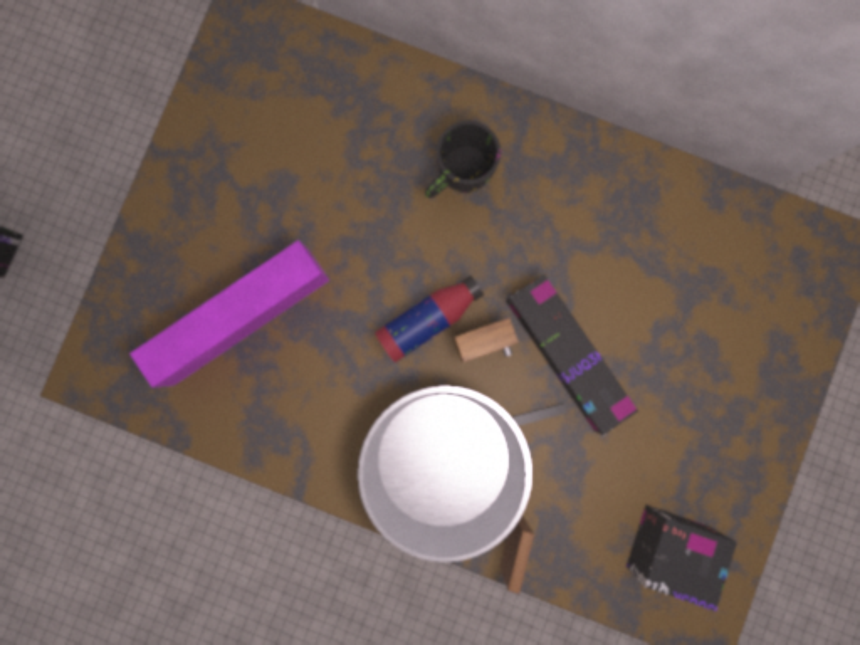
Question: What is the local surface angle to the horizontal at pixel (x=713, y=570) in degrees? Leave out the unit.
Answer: 0

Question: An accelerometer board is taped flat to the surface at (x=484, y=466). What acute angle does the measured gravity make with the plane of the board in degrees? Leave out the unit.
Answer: 90

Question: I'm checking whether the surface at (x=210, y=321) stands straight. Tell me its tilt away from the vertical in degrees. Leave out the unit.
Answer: 90

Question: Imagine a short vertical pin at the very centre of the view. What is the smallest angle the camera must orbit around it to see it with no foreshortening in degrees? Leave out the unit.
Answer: 86

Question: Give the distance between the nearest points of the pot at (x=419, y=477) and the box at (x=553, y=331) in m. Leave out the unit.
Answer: 0.086

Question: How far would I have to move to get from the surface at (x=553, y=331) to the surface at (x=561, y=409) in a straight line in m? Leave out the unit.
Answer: 0.101

